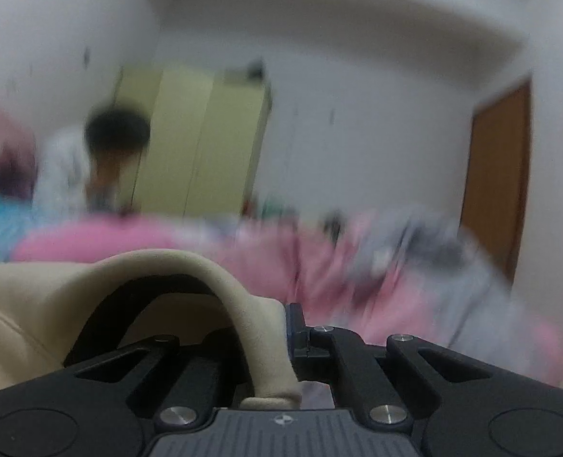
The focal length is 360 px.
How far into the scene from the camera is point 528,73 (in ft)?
5.58

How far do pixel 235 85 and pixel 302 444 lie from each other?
2.28 meters

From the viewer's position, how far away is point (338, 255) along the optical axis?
26.75 inches

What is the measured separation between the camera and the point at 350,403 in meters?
0.07

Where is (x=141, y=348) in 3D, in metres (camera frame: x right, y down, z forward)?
(-0.035, 0.030, 0.083)

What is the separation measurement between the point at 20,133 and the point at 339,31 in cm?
230.0

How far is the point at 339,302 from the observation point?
2.130ft

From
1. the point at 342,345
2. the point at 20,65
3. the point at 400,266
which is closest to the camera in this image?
the point at 342,345

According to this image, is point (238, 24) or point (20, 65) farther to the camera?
point (238, 24)

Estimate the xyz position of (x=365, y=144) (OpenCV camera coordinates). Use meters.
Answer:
(0.604, -0.603, 2.507)

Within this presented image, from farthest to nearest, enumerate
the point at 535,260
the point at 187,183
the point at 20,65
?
the point at 187,183
the point at 535,260
the point at 20,65

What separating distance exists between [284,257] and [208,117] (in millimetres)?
1722

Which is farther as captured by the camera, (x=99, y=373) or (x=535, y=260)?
(x=535, y=260)

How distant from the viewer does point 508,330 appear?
1.807 feet

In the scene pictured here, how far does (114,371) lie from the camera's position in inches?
2.96

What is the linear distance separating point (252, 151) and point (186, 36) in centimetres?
126.3

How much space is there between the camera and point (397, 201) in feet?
8.22

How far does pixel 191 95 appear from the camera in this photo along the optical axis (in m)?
2.10

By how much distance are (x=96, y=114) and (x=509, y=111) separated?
2268 mm

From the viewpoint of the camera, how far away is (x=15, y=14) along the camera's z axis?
1.04m

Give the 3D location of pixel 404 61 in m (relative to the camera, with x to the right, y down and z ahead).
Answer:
(0.953, -1.294, 2.467)

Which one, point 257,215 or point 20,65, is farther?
point 257,215

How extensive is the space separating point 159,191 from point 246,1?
5.588 ft
